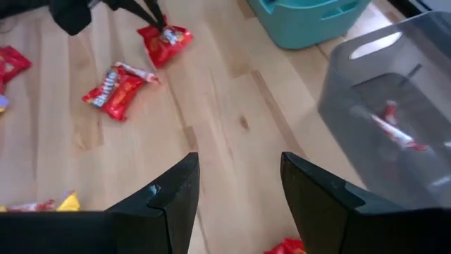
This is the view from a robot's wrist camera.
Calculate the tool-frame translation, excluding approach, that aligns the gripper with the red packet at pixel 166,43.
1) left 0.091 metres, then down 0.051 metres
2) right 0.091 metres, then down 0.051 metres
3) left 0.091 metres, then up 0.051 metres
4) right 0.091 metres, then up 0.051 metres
3)
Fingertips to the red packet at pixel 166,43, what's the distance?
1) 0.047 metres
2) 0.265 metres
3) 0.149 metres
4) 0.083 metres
2)
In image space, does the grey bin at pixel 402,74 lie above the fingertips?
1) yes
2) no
1)
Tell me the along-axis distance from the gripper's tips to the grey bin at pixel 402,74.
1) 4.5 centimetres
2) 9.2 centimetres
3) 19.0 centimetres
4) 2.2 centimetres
3)
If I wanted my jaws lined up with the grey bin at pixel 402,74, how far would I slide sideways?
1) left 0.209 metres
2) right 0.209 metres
2)
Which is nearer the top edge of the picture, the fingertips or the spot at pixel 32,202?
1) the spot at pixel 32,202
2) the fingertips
2)
